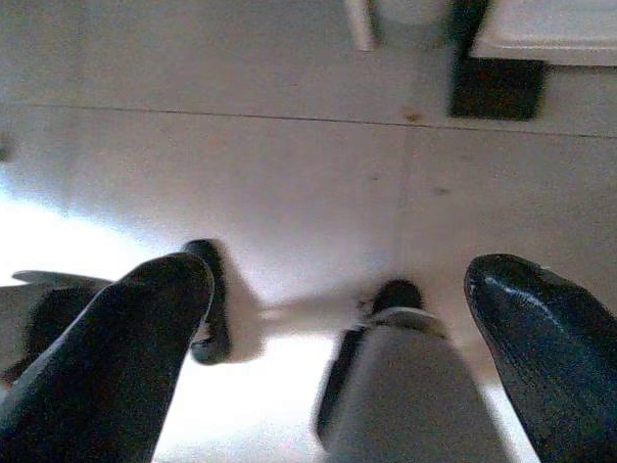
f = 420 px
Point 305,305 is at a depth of 25.1 in.
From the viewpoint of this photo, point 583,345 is 2.5 in away.
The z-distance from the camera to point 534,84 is 21.7 in.
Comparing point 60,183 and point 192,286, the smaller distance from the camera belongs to point 192,286.
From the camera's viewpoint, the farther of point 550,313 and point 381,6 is point 381,6.
